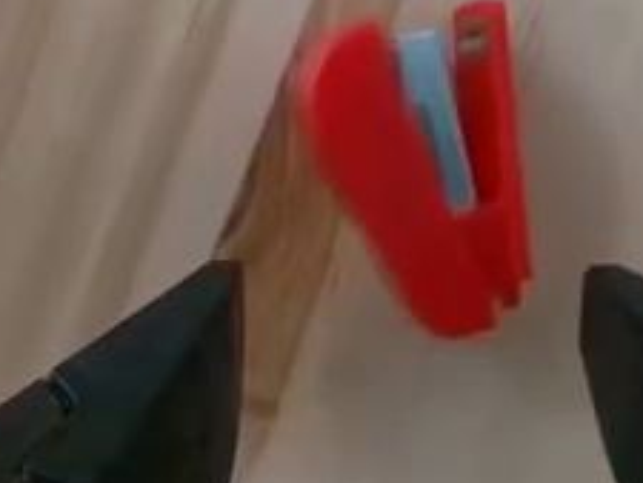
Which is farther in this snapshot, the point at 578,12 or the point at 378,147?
the point at 578,12

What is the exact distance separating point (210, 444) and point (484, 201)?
45mm

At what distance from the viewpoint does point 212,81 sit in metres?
0.123

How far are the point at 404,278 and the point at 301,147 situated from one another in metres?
0.026

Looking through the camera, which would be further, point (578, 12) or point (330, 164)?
point (578, 12)

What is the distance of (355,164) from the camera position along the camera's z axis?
107mm

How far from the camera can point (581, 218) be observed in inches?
5.22

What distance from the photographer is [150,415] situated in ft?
0.230

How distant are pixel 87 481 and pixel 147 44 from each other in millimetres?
74

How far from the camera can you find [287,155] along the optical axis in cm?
12.6

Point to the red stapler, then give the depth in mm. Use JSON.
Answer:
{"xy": [427, 175], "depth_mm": 109}

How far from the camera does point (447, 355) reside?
133 millimetres

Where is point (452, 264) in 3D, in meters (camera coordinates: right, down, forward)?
(0.016, 0.003, 0.111)

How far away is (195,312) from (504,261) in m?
0.043

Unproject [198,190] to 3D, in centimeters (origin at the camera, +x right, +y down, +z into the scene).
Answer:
(-1.7, -0.7, 12.5)

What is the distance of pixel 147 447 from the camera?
0.069 m

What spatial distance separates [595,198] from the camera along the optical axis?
0.434ft
